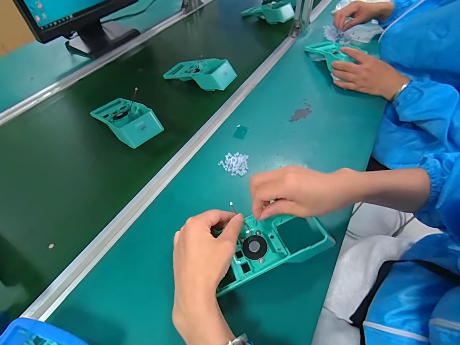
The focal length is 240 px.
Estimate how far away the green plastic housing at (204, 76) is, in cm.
64.1
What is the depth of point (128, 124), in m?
0.502
